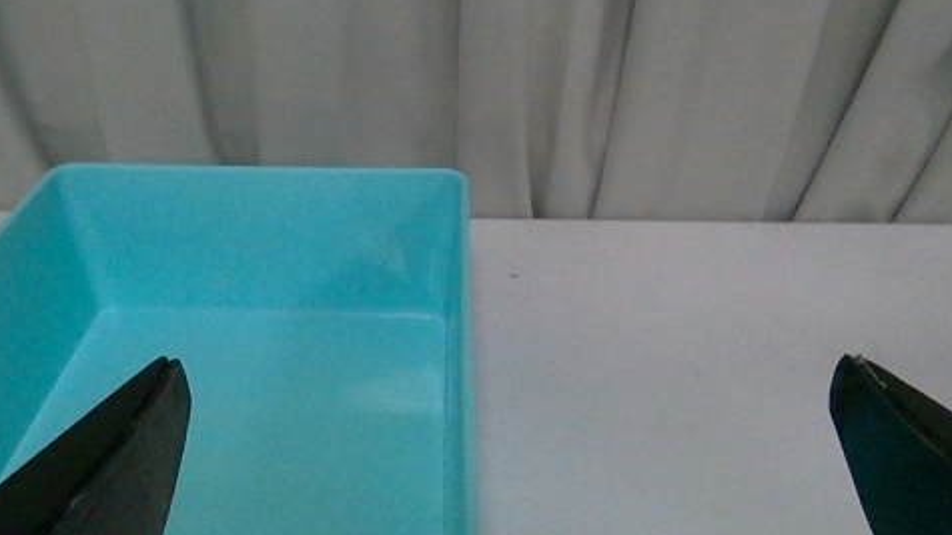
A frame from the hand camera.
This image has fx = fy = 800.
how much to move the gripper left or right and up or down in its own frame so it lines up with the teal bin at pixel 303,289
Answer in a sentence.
The gripper should go 8.5 centimeters to the left and 23.1 centimeters down.
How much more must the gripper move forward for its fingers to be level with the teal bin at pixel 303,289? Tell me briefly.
Close to 32.6 centimeters.
